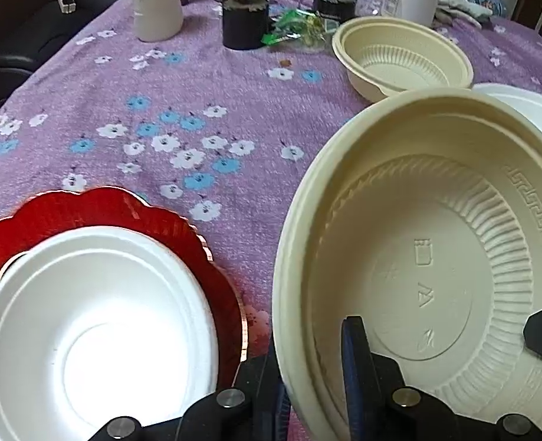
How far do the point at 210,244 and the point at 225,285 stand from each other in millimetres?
74

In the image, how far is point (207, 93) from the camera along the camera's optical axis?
1.124 ft

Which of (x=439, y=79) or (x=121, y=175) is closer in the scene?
(x=121, y=175)

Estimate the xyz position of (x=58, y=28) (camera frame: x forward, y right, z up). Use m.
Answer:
(1.096, -0.853, 0.740)

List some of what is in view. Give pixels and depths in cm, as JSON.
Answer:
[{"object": "counter", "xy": [217, 100], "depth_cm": 33.6}, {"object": "white foam bowl", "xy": [93, 348], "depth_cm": 18.1}]

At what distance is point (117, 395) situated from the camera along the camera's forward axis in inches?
6.55

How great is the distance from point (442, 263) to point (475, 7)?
0.631 meters

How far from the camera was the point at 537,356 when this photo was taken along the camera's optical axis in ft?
0.385

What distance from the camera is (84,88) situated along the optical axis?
1.122 ft

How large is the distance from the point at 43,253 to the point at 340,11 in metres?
0.430

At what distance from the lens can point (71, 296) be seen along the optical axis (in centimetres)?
18.0

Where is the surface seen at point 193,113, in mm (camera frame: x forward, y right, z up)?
(323, -73, 98)

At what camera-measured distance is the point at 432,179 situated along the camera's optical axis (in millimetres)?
142

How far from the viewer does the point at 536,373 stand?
0.113 meters

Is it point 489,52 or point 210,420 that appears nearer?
point 210,420

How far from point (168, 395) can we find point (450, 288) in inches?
5.78

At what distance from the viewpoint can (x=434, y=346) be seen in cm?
13.7
